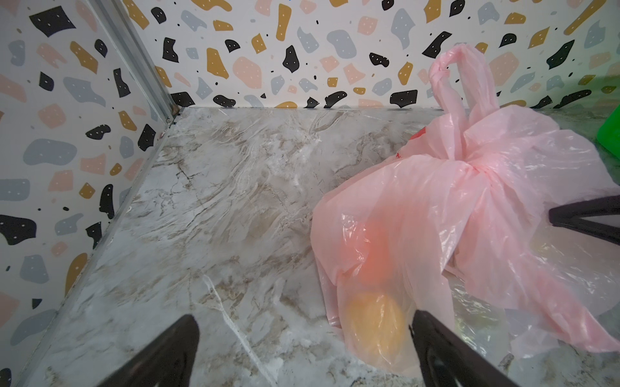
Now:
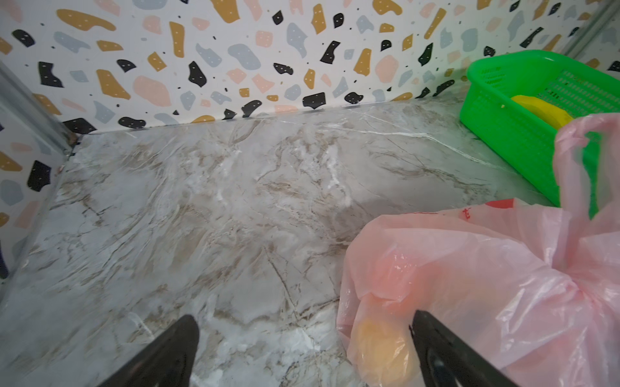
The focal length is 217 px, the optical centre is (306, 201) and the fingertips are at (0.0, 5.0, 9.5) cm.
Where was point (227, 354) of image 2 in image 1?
[290, 345]
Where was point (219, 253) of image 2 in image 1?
[291, 237]
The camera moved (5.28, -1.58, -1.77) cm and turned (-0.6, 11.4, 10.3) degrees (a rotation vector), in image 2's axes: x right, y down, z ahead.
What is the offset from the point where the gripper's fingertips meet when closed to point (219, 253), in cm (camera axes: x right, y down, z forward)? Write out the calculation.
Match in image 1: (291, 237)
Lens distortion: small
With the camera's turn undone = (291, 237) rotated by (0.6, -11.4, -10.3) degrees = (254, 242)
Parallax in x = 254 - 219 = 35 px
Pixels from centre = 254 - 306 = -52 px
Depth = (focal length · move right - pixels from centre · move ahead) / parallax = (217 · 5.28 - (-52) · (-1.77)) / 35 = (1145.76 - 92.04) / 35 = 1053.72 / 35 = 30.1 cm
Right of the camera ≈ -12.0 cm
Down from the camera ≈ 6.8 cm
Offset = (right, down, depth) - fingertips = (-12.0, 6.8, 30.1) - (0.0, 5.0, 9.5) = (-12.0, 1.8, 20.6) cm
Between the fingers? no
